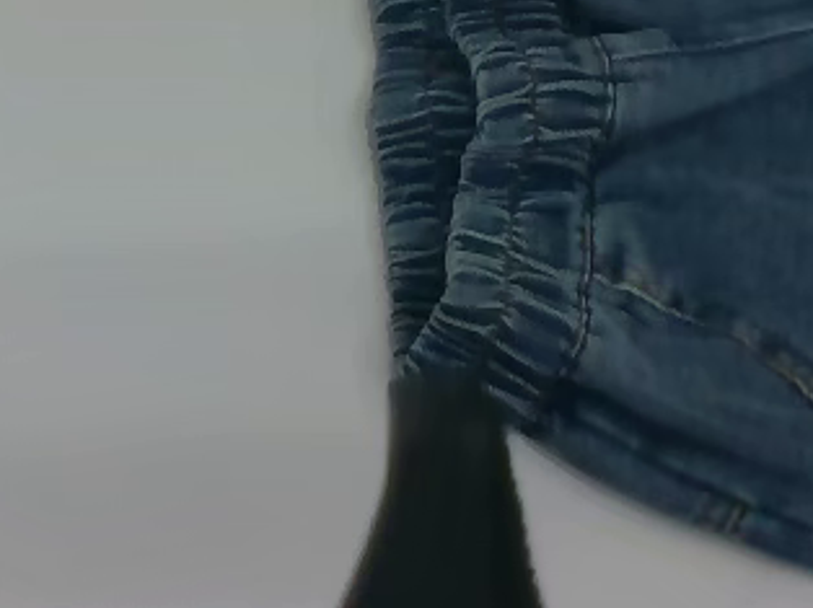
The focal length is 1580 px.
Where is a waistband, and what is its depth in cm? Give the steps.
Position in the image: (488, 146)
Edge pixels: (373, 131), (610, 114)
Size in pixels = √((610 − 373)² + (131 − 114)²) = 238 px
Real size ≈ 7.5 cm
Depth = focal length × real size ÷ size in pixels = 1580 × 7.5 ÷ 238 = 49.8 cm
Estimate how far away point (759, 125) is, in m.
0.505
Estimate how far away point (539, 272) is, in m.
0.467
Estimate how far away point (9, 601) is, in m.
0.430
